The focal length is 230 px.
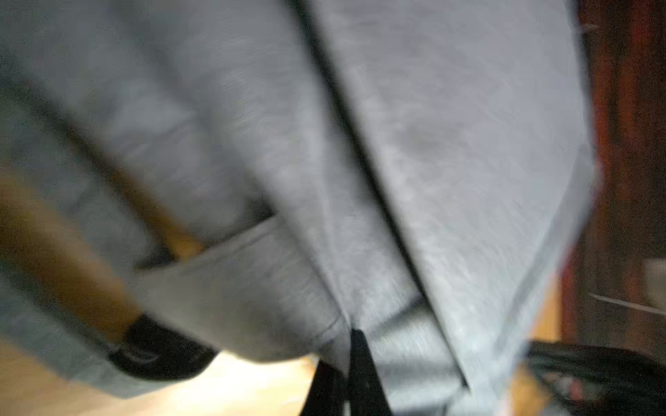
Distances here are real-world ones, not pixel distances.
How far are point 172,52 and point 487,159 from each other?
0.139 m

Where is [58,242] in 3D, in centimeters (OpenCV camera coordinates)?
(-9.6, 1.2, 8.1)

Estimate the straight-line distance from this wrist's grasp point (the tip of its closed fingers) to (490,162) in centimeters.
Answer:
10.9

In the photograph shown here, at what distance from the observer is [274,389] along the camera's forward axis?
12.8cm

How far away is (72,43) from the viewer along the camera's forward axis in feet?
0.226

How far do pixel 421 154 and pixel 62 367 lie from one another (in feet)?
0.506

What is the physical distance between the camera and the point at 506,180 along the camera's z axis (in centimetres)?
12.6

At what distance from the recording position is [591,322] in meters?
0.460

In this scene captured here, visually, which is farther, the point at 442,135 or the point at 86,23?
the point at 442,135

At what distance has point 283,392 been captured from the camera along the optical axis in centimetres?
13.1

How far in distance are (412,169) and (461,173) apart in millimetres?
30

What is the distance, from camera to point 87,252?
85 millimetres

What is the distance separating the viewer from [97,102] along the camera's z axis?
72 millimetres

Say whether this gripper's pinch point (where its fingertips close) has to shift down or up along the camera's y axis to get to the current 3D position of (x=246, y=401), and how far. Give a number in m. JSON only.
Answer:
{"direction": "down", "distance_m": 0.044}

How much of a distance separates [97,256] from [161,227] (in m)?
0.023

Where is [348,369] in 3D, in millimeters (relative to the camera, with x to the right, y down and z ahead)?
(5, 49, 74)

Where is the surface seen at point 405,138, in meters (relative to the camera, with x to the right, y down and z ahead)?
(0.028, -0.025, 0.092)

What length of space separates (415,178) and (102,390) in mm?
145

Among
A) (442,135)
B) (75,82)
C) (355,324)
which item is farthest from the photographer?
(355,324)

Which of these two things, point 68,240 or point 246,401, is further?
point 246,401

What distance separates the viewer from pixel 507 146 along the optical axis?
0.127 meters

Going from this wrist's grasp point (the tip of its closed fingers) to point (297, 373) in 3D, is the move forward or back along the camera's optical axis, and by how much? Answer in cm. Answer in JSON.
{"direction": "forward", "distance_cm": 3.9}

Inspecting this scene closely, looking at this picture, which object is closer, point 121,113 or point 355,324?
point 121,113

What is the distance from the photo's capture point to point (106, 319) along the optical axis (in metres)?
0.092

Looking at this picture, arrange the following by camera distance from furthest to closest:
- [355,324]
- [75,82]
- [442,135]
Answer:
[355,324]
[442,135]
[75,82]

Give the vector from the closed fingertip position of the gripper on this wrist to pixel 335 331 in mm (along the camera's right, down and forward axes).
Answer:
(1, 2, 9)
